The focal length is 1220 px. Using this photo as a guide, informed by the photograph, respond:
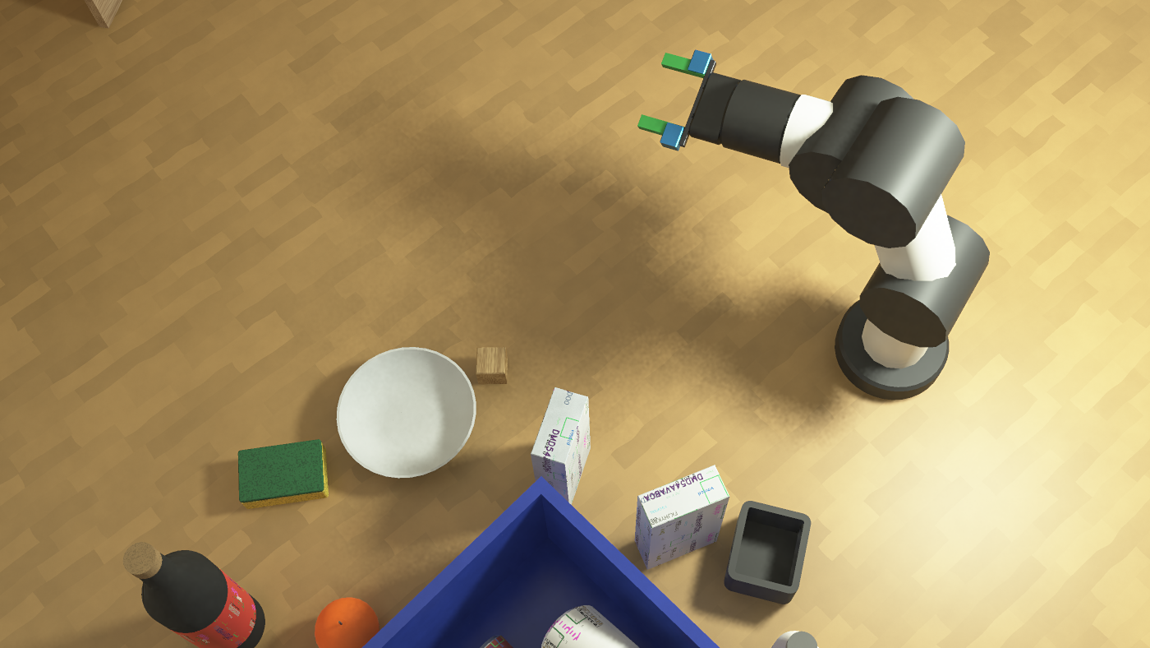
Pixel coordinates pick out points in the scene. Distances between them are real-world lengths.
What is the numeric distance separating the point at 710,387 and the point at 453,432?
317mm

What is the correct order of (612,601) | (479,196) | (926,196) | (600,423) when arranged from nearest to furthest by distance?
(926,196) < (612,601) < (600,423) < (479,196)

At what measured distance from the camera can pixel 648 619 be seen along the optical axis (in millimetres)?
1301

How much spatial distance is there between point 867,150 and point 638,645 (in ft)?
1.952

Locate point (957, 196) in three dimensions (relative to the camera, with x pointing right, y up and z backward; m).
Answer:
(0.501, 0.166, -1.602)

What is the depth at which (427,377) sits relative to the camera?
59.01 inches

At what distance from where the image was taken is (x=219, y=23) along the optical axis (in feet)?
5.762

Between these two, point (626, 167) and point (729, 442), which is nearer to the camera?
point (729, 442)

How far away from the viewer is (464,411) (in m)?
1.470

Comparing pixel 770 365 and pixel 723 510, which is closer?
pixel 723 510

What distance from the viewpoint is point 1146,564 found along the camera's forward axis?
139.0cm

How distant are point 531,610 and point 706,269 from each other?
0.486m

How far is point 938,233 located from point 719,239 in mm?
388

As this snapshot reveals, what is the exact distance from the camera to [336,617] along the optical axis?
4.345ft

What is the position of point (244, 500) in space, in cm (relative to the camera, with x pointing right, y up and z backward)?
(-38.3, -20.4, -141.8)

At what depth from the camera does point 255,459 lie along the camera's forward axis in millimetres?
1439

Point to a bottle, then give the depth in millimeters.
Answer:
(195, 598), 1194 millimeters

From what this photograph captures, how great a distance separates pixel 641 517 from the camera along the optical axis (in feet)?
4.243
